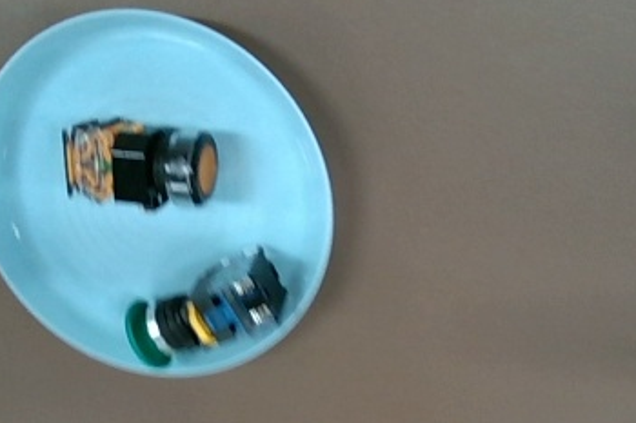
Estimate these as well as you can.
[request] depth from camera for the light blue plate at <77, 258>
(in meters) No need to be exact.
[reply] About 0.38 m.
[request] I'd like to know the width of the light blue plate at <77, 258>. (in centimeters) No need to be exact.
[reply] About 19 cm.
